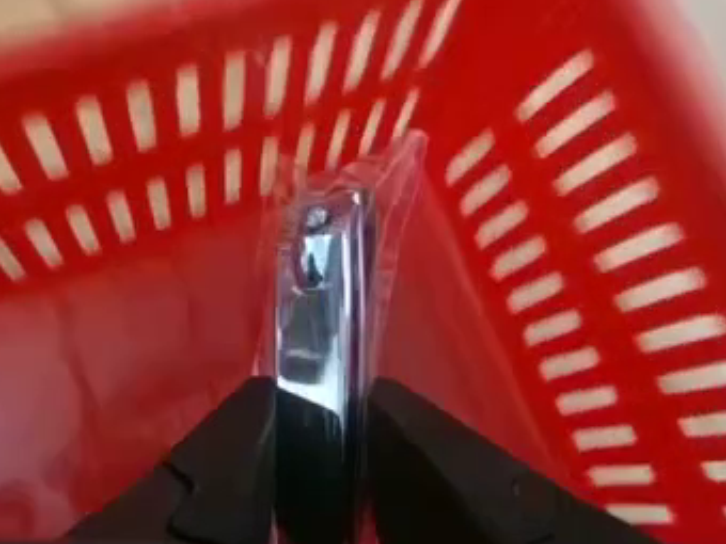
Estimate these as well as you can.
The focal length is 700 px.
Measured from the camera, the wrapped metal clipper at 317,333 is ten centimetres away.
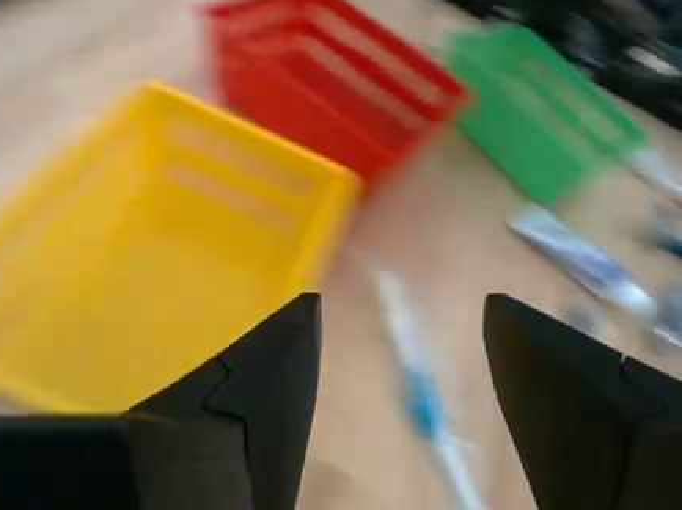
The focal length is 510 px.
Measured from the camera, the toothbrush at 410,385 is twenty-six centimetres away.
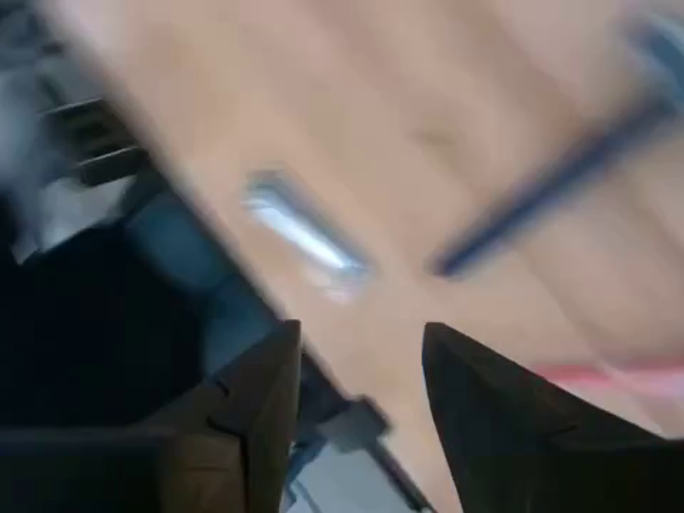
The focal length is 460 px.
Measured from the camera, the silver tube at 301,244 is twenty-five centimetres away.
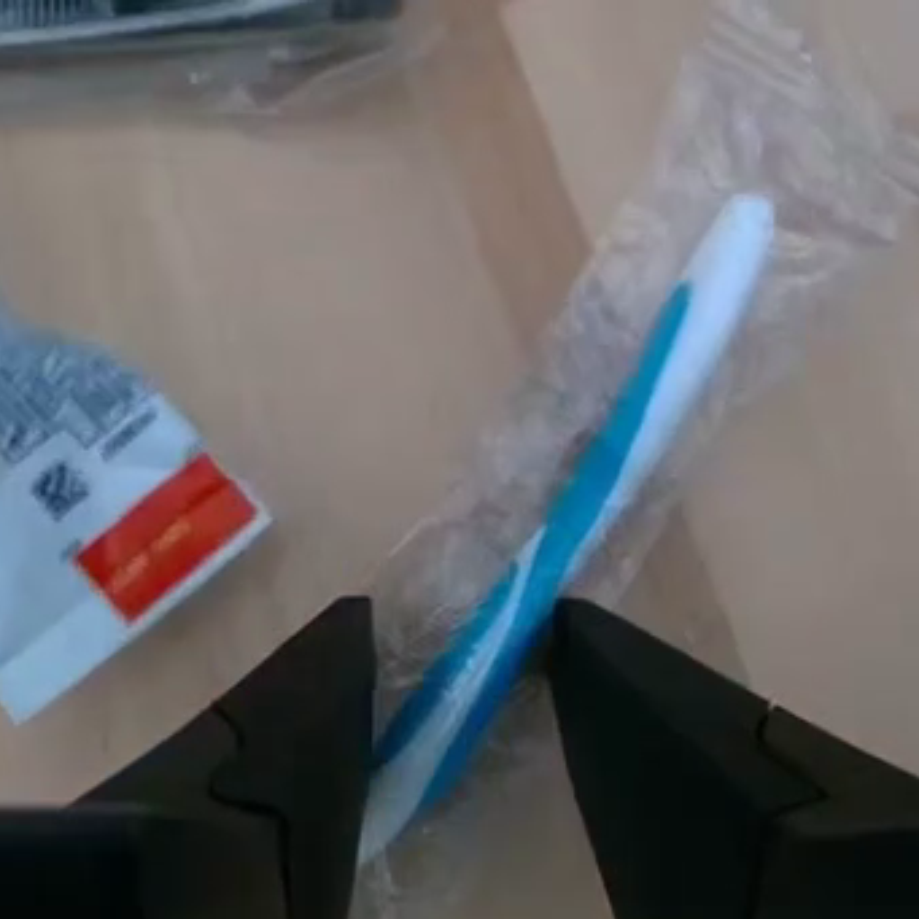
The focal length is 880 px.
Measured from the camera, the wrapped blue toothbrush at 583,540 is eleven centimetres away.
